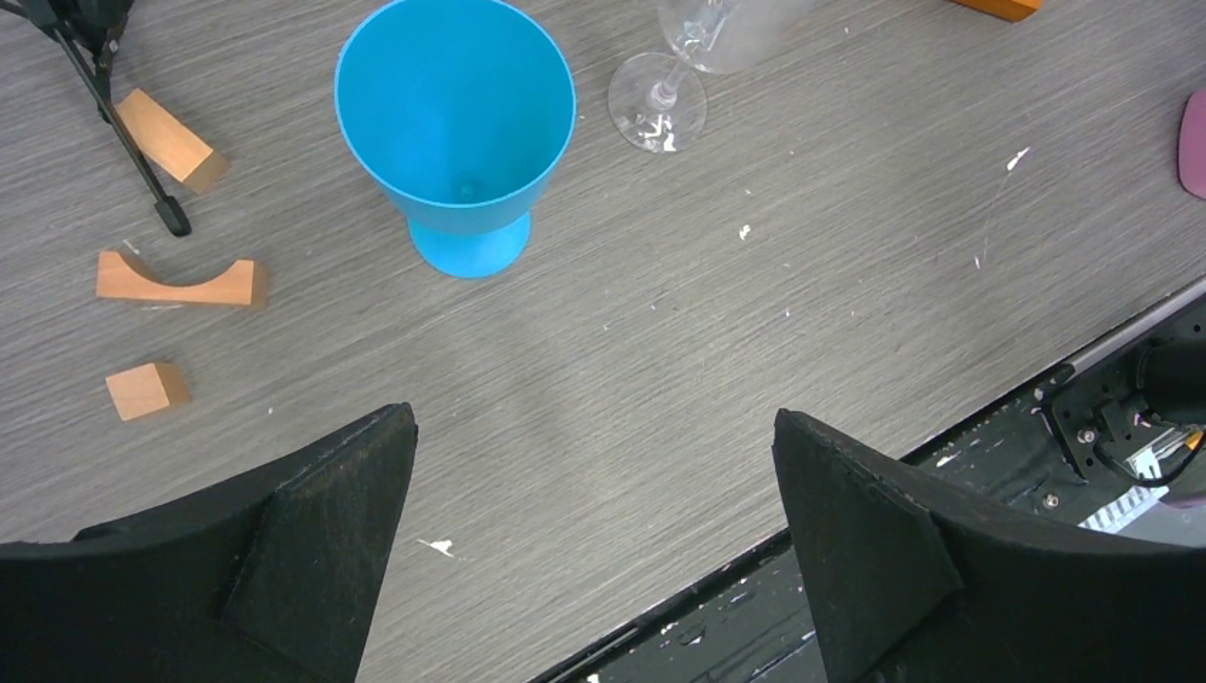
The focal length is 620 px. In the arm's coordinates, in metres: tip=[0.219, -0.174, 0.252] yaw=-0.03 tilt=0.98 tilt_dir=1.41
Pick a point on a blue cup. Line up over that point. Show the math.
Blue cup: pixel (454, 81)
Going straight down, the gripper lands at: (522, 409)
Offset right in the image ≈ -0.039 m
Offset up in the image ≈ 0.147 m
Image right, in the arm's axes = (cos(yaw), sin(yaw)) = (cos(-0.03), sin(-0.03)) = (1.000, -0.030)
Image up, in the arm's axes = (-sin(yaw), cos(yaw)) = (0.030, 1.000)
Move = offset right * image right + offset up * image up = -0.039 * (1.000, -0.030) + 0.147 * (0.030, 1.000) = (-0.035, 0.148) m
Target = tip + move = (0.219, -0.174) + (-0.035, 0.148) = (0.184, -0.026) m
Length of the move = sqrt((-0.035)^2 + 0.148^2) = 0.152 m
Lined up to begin with (within 0.02 m)? 0.152 >= 0.02, so no
